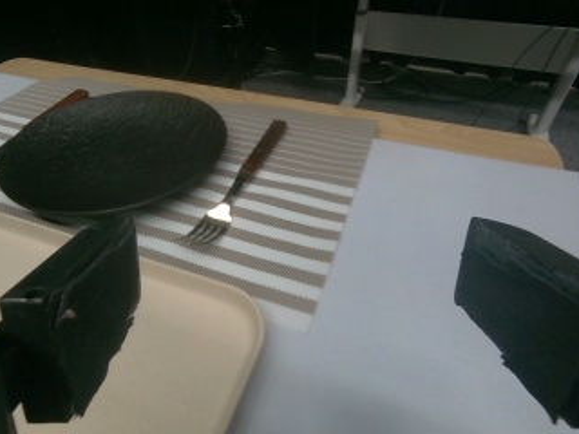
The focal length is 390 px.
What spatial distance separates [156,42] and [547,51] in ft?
4.626

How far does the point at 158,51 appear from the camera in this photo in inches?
59.97

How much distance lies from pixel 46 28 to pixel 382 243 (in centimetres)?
141.7

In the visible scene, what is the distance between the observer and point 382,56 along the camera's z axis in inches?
79.37

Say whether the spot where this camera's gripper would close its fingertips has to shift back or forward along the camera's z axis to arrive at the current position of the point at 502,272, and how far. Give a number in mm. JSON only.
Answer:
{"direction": "back", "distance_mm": 30}

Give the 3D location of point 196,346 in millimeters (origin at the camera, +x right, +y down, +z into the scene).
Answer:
(-56, 78, 232)

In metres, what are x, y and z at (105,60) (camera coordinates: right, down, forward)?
(-0.727, -0.620, 1.496)

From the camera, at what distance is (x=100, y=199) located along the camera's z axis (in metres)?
0.314

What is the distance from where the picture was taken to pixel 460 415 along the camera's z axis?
0.212 meters

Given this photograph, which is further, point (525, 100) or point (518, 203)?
point (525, 100)

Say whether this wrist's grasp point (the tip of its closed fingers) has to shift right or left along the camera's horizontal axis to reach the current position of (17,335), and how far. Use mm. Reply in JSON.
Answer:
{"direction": "left", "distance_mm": 42}

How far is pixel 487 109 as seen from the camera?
176.5 centimetres

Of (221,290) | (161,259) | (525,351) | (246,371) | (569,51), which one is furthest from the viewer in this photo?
(569,51)

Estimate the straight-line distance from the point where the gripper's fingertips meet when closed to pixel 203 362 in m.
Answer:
0.145

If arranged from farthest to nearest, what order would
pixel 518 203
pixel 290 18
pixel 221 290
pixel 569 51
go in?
pixel 290 18, pixel 569 51, pixel 518 203, pixel 221 290

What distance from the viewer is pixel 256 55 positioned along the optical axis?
2.072m

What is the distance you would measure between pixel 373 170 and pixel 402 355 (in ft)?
0.603

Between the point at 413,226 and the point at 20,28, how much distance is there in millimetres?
1313

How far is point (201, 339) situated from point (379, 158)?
24.4 centimetres

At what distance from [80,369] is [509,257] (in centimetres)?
8.3

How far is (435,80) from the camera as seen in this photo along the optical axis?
6.442ft

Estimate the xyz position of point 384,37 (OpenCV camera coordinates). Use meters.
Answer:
(0.377, -0.722, 1.605)

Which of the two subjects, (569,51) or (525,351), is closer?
(525,351)

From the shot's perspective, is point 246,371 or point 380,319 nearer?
point 246,371

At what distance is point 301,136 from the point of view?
1.360 ft

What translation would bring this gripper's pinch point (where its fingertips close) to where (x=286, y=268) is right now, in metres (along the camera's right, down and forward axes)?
(-0.002, 0.030, 0.169)

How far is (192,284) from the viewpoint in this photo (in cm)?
25.8
